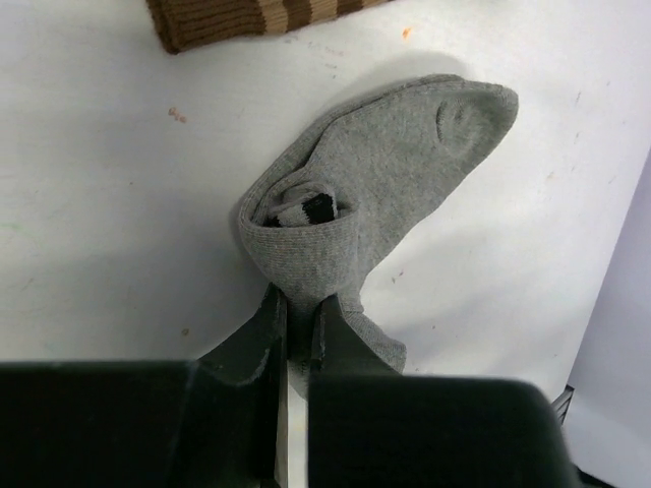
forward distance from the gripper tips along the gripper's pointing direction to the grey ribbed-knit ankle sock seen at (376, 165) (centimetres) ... 5.4
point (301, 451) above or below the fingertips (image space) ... below
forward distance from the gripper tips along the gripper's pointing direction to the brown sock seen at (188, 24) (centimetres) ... 2.7
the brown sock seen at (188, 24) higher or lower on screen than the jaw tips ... higher
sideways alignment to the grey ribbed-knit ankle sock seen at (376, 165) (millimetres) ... right by 28
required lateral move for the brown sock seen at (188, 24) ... left
